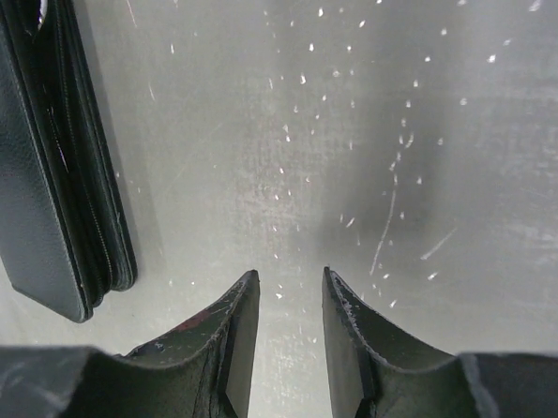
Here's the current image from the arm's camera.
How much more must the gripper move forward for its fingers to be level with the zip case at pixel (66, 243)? 4.1 cm.
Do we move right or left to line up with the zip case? Left.
